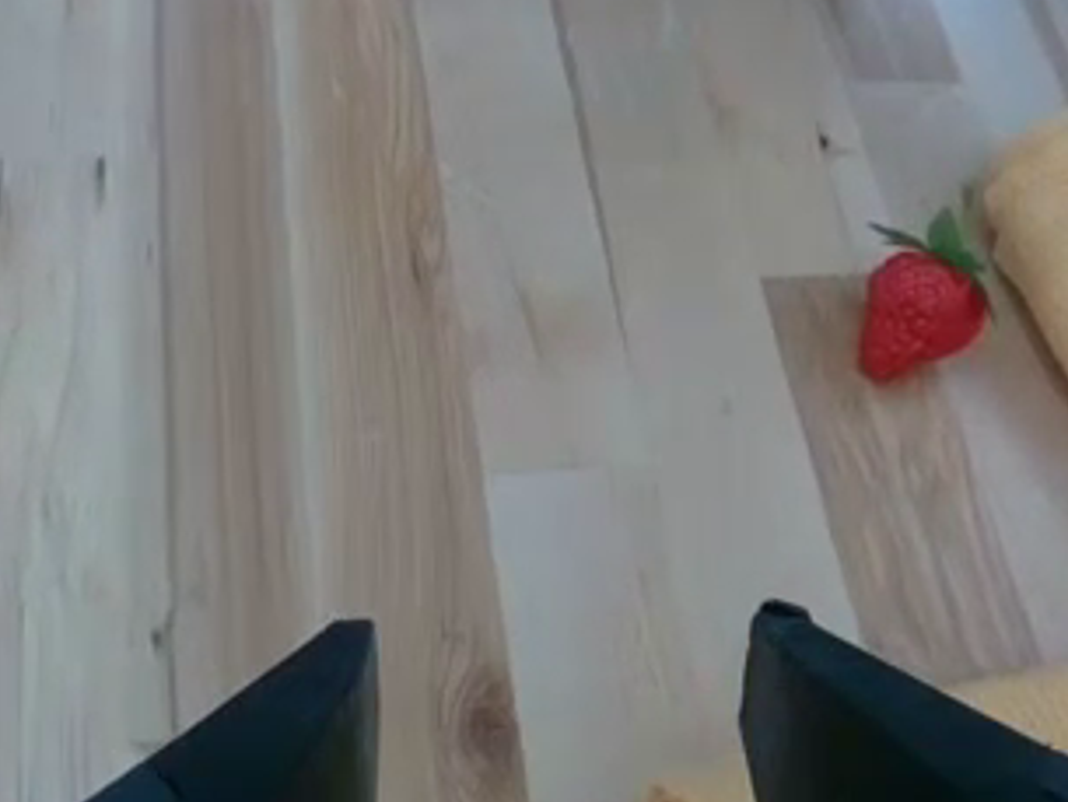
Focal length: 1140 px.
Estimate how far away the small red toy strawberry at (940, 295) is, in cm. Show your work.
Real size ≈ 2.8 cm
Endpoints: (870, 295), (985, 295)
Size in pixels = 985 − 870 = 115 px
Depth = focal length × real size / size in pixels = 1140 × 2.8 / 115 = 27.8 cm
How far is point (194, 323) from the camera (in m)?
0.294
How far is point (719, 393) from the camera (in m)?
0.303
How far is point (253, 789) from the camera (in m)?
0.070
